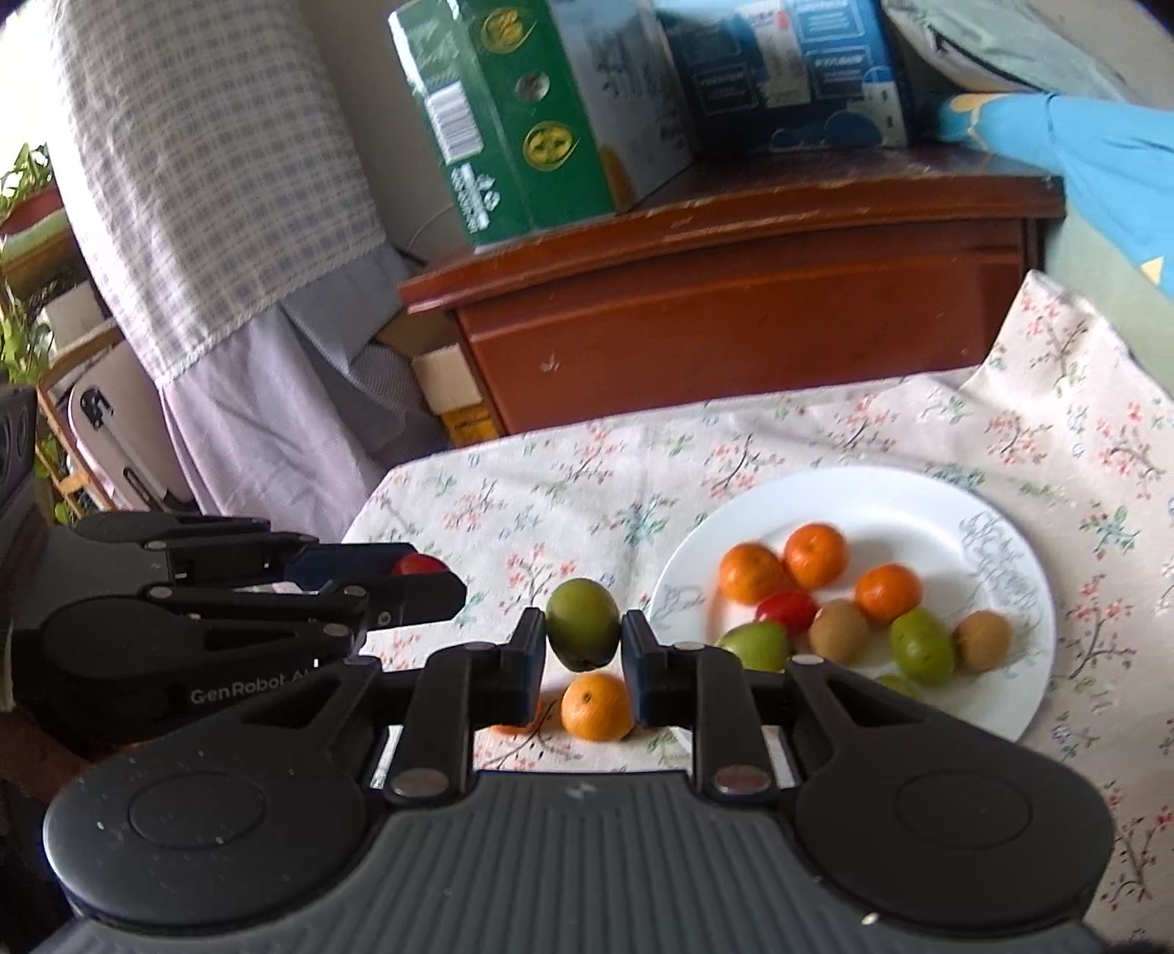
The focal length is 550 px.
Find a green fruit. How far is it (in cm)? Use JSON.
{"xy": [580, 607], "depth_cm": 14.0}
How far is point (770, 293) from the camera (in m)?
0.34
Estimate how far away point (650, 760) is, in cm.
22.2
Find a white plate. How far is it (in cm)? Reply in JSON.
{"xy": [972, 561], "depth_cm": 22.6}
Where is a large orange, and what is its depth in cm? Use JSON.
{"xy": [596, 713], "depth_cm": 22.6}
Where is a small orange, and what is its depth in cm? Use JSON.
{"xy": [886, 591], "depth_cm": 21.2}
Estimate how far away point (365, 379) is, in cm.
57.5
